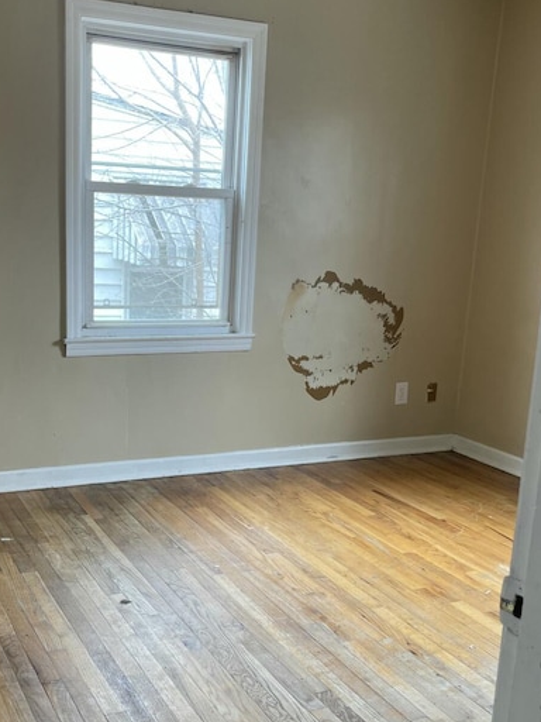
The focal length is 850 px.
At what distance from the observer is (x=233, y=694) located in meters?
2.32

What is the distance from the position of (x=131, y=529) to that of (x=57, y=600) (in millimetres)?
724

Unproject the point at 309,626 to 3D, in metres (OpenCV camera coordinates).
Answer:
(0.13, 0.88, 2.77)

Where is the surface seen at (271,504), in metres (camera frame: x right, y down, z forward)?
(0.00, 0.68, 3.99)

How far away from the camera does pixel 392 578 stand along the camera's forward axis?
10.6ft

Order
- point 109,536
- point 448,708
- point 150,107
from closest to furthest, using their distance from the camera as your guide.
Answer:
1. point 448,708
2. point 109,536
3. point 150,107

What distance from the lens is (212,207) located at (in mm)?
4276

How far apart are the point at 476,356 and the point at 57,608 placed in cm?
305

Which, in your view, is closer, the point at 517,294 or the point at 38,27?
the point at 38,27

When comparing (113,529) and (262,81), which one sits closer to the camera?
(113,529)

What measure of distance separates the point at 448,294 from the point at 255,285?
1.24 meters

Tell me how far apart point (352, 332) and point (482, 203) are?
3.50 ft

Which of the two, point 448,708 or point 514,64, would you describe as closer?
point 448,708

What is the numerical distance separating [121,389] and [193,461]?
555mm

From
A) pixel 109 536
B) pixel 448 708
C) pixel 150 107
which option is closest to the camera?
pixel 448 708

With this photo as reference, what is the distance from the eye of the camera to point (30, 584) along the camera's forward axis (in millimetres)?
2945

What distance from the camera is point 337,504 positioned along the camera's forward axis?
4.05m

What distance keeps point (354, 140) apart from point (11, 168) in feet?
5.80

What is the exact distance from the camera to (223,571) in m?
3.16

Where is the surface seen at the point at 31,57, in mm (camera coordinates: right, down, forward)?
(-1031, -1301, 3750)

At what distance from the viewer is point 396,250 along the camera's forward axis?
4774 millimetres

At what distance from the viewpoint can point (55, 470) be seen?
4.04m

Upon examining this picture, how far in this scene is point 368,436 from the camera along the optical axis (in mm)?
4886
